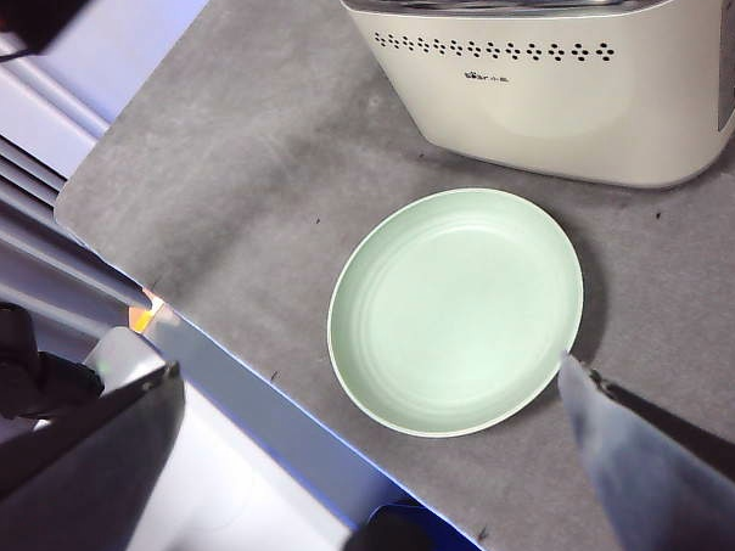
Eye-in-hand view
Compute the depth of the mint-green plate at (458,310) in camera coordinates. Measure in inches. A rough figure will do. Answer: About 16 in.
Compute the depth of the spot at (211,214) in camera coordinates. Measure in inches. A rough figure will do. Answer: About 25 in.
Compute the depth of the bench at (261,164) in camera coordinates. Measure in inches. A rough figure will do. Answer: About 25 in.
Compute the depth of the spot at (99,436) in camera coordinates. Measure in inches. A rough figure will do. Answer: About 4 in.
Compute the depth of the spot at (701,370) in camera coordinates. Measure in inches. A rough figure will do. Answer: About 13 in.
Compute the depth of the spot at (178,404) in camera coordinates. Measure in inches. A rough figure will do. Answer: About 5 in.
